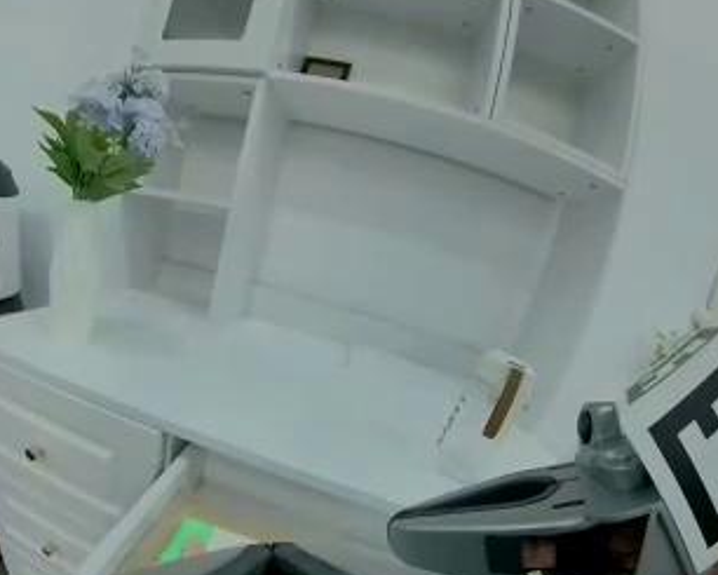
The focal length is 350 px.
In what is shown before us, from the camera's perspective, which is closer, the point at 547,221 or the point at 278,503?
the point at 278,503

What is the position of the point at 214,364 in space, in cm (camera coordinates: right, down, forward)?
(-21.9, 11.4, 50.3)

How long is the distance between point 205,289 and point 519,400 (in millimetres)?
802

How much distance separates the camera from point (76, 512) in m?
0.332

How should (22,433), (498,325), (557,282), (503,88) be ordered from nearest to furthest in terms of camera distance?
(22,433) → (503,88) → (557,282) → (498,325)

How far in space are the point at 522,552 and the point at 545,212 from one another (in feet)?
3.030

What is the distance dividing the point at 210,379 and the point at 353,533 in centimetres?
28.2

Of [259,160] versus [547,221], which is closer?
[259,160]

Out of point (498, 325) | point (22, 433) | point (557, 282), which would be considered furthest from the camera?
point (498, 325)

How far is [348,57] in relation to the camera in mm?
870

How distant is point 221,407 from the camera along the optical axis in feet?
1.273

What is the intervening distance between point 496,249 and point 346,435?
2.156ft

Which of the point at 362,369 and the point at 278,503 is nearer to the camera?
the point at 278,503

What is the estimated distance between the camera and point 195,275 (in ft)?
2.979

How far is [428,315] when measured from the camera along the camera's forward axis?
92.0cm

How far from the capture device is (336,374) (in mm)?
641

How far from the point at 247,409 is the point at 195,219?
668mm

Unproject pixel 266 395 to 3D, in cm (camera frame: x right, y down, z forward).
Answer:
(-12.5, 14.8, 46.2)

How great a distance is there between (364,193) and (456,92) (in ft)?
1.111

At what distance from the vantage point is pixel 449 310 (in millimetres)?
919

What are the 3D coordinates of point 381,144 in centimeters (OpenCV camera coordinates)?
(6.1, -34.7, 88.9)

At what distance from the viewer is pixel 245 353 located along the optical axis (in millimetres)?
597

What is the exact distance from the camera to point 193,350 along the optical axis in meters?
0.531
